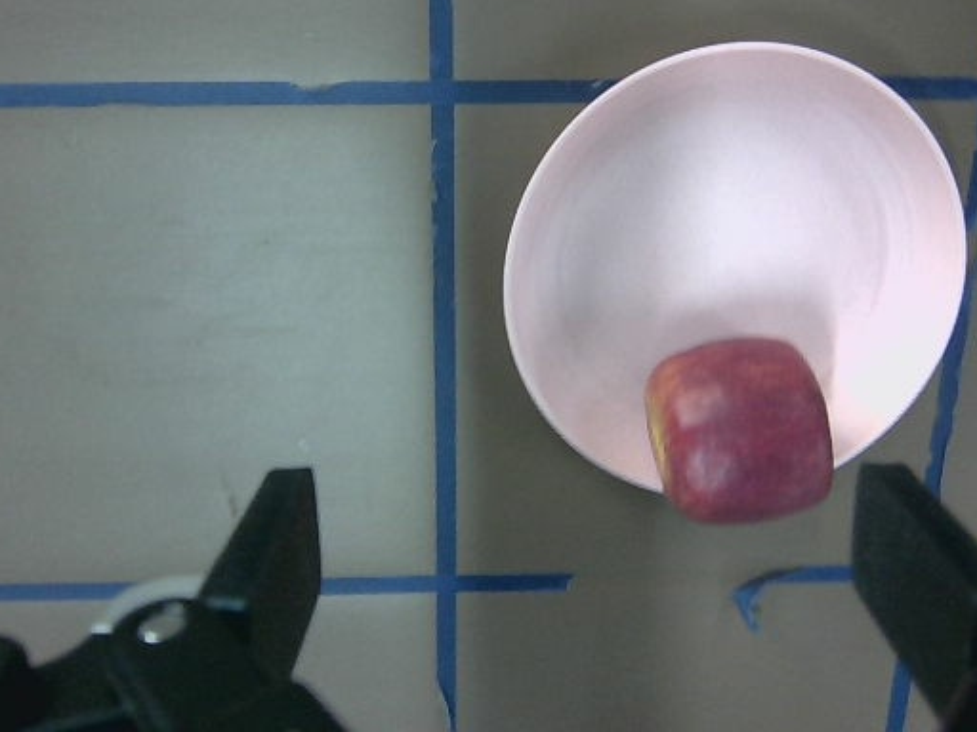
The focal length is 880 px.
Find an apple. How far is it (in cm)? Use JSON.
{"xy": [739, 422], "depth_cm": 35.2}
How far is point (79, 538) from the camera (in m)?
0.41
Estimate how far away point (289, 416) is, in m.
0.40
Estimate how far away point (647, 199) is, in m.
0.37
